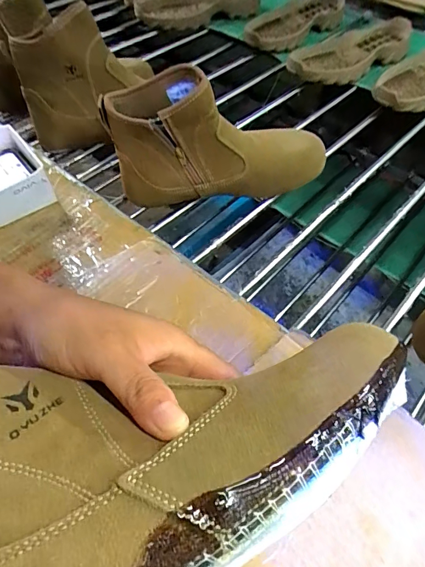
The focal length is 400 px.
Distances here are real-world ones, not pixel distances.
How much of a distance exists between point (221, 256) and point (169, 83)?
856 millimetres

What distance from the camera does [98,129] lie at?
541mm

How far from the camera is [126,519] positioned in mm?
142

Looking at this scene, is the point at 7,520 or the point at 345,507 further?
the point at 345,507

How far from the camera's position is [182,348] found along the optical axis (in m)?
0.229

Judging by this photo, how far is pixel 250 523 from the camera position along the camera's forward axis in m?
0.147

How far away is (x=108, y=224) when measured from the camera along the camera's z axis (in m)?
0.451

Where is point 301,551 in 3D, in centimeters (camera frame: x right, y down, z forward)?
(5.8, 17.7, 26.6)

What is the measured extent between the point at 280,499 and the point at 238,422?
1.24 inches

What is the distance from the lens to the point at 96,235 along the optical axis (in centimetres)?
44.1

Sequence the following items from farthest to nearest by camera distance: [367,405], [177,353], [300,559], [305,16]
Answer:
[305,16], [300,559], [177,353], [367,405]

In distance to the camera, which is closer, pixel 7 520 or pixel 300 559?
pixel 7 520

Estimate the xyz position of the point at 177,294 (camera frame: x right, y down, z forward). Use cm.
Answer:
(-3.4, 1.0, 39.1)

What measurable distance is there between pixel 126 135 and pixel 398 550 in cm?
43.9

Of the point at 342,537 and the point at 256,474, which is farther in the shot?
the point at 342,537

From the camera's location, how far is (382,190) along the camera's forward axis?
1.011m

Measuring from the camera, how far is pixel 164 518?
141mm

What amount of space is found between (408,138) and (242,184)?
0.999 ft

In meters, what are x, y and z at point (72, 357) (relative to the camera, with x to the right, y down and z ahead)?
(-0.067, 0.035, 0.192)

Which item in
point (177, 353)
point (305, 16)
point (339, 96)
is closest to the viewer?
point (177, 353)

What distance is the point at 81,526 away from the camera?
0.143 metres

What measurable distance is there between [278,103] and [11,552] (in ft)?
2.228

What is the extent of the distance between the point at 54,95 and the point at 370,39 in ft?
1.985
